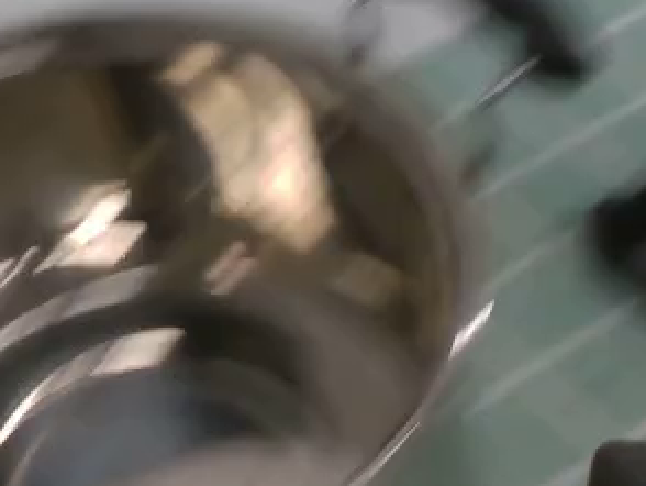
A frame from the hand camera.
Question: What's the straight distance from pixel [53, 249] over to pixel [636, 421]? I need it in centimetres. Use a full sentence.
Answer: The Euclidean distance from pixel [53, 249] to pixel [636, 421] measures 20.5 cm.

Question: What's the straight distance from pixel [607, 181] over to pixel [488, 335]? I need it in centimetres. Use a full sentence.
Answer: The Euclidean distance from pixel [607, 181] to pixel [488, 335] measures 8.9 cm.

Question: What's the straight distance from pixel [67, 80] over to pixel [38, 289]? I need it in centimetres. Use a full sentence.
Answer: The Euclidean distance from pixel [67, 80] to pixel [38, 289] measures 8.4 cm.

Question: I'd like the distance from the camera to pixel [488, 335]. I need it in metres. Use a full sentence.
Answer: The camera is separated from pixel [488, 335] by 0.475 m.

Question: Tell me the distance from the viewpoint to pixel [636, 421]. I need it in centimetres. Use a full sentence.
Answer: The estimated depth of pixel [636, 421] from the camera is 44.2 cm.

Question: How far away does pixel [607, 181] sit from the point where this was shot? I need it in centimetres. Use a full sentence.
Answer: The estimated depth of pixel [607, 181] from the camera is 52.3 cm.

